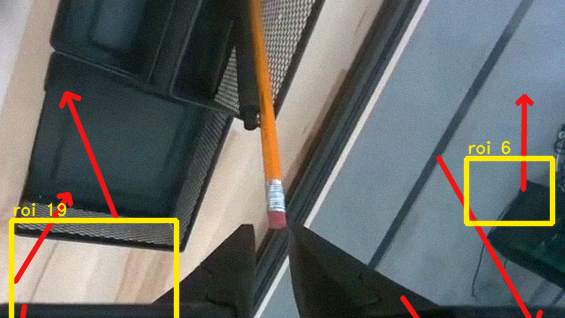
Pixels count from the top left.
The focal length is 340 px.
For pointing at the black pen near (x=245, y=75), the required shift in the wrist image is up.
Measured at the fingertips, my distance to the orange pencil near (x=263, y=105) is 7 cm.
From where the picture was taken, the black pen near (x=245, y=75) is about 16 cm away.
